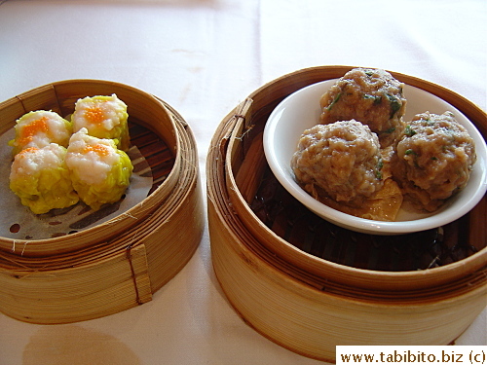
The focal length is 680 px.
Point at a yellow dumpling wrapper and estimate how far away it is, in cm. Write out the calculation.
Position in the image: (97, 169)
Edge pixels: (78, 131), (114, 201)
Size in pixels = sqrt((114 - 78)^2 + (201 - 131)^2) = 79 px
Real size: about 4.3 cm
Distance = focal length * real size / size in pixels = 680 * 4.3 / 79 = 37.0 cm
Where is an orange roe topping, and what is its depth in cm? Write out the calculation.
Position in the image: (32, 130)
Edge pixels: (18, 142), (47, 118)
Size in pixels = sqrt((47 - 18)^2 + (142 - 118)^2) = 38 px
Real size: about 2.1 cm
Distance = focal length * real size / size in pixels = 680 * 2.1 / 38 = 37.6 cm
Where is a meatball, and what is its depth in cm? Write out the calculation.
Position in the image: (432, 160)
Edge pixels: (420, 208), (446, 112)
Size in pixels = sqrt((446 - 420)^2 + (208 - 112)^2) = 99 px
Real size: about 5.0 cm
Distance = focal length * real size / size in pixels = 680 * 5.0 / 99 = 34.3 cm
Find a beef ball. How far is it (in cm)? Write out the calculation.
Position in the image: (339, 162)
Edge pixels: (294, 153), (380, 170)
Size in pixels = sqrt((380 - 294)^2 + (170 - 153)^2) = 88 px
Real size: about 4.3 cm
Distance = focal length * real size / size in pixels = 680 * 4.3 / 88 = 33.2 cm
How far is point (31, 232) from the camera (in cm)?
36.9
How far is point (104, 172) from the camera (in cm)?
36.9
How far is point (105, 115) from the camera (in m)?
0.393
